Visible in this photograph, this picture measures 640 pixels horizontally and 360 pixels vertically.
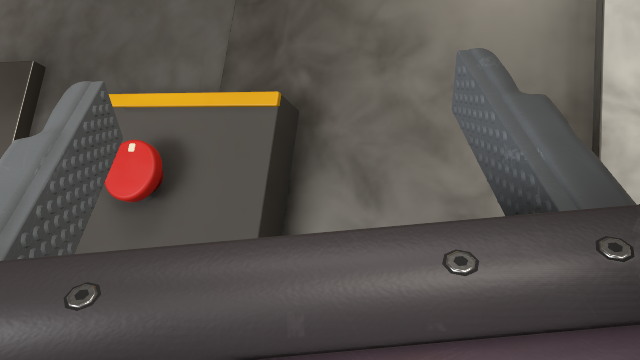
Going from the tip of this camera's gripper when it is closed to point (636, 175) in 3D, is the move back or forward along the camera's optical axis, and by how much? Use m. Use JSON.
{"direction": "forward", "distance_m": 0.231}

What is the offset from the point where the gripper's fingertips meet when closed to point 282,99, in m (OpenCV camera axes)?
(-0.025, -0.052, 0.361)

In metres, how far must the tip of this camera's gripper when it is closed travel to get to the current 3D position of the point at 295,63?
0.428

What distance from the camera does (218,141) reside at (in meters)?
0.528

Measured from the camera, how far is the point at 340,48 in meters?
0.563

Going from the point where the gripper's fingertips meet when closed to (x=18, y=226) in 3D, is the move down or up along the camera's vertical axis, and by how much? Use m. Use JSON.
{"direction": "down", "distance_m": 0.034}

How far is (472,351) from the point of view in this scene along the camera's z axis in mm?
61

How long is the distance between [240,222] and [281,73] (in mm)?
177

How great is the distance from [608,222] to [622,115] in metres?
0.381

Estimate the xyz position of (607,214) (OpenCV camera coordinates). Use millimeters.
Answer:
(41, 5, 78)

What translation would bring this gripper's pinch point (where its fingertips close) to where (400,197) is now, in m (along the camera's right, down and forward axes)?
(0.085, 0.041, 0.341)

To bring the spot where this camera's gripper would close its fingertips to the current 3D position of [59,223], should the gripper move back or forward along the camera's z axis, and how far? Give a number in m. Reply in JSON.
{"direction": "back", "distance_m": 0.042}

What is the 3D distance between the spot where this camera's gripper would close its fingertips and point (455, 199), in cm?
35.2

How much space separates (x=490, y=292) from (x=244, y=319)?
0.031 metres

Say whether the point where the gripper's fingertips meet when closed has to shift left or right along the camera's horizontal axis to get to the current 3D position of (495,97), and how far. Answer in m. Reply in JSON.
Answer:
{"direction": "right", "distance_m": 0.053}

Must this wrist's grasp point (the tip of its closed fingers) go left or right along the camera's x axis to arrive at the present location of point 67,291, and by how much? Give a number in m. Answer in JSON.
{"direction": "left", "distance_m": 0.023}

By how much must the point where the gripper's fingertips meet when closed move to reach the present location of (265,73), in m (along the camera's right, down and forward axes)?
(-0.048, -0.090, 0.427)

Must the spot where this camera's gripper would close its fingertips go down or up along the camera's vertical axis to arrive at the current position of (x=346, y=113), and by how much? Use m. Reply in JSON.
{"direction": "up", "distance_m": 0.041}

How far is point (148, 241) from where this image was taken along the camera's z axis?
1.736 feet

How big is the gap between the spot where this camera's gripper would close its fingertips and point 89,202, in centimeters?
6.2
